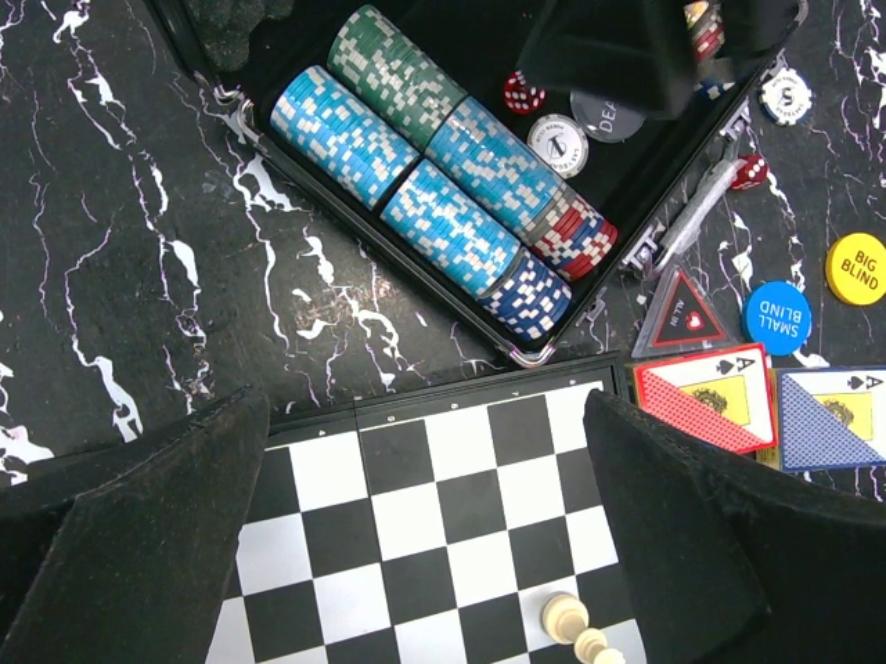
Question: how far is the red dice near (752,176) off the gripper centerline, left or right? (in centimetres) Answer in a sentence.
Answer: The side offset from the fingertips to the red dice near (752,176) works out to 20.6 cm to the right.

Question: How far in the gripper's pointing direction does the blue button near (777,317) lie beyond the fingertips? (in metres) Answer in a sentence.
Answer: Along the tool axis, the blue button near (777,317) sits beyond the tool tip by 0.158 m.

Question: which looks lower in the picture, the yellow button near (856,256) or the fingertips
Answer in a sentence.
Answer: In the picture, the fingertips appear lower than the yellow button near (856,256).

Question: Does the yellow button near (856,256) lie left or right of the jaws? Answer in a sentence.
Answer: In this image, the yellow button near (856,256) sits on the gripper's right.

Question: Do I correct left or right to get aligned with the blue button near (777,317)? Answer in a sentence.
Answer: The blue button near (777,317) is positioned to the gripper's right.

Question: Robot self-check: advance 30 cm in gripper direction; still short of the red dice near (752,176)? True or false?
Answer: False.

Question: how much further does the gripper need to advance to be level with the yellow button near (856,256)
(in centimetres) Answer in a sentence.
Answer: Ignoring sideways offset, the yellow button near (856,256) is ahead of the fingertips along the gripper's axis by 20.0 cm.

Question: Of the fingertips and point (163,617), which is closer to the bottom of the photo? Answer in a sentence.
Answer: Point (163,617) is closer to the bottom edge than the fingertips.

